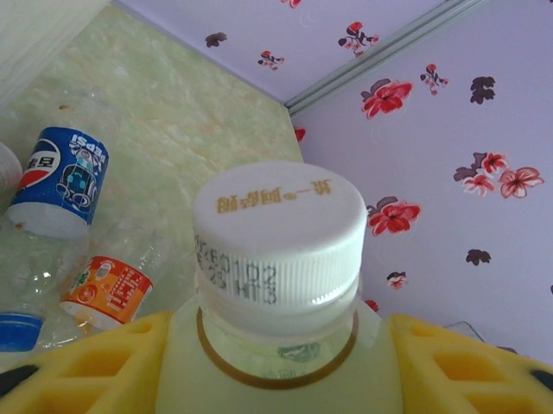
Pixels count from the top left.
<question>Determine the physical width of the orange-labelled bottle. Round it. Use a full sentence.</question>
<answer>Edge to edge, the orange-labelled bottle spans 2 in.</answer>
<question>Identify the one closer to the camera: the orange-labelled bottle or the white cap. Use a full sentence.</question>
<answer>Of the white cap and the orange-labelled bottle, the one nearer the lens is the white cap.</answer>
